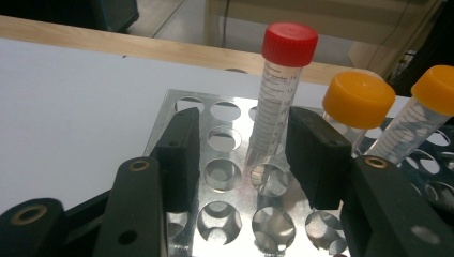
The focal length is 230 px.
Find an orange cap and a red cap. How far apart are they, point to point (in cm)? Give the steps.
Orange cap: at (433, 90), depth ≈ 9.2 cm
Red cap: at (290, 40), depth ≈ 8.6 cm
Difference in the image plane ≈ 6.1 cm
Depth difference = 9.2 - 8.6 = 0.6 cm
Total distance = √(difference in the image plane² + depth difference²) = √(6.1² + 0.6²) = 6.1 cm
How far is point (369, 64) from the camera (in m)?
1.437
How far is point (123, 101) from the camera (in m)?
0.249
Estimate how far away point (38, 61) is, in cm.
28.0
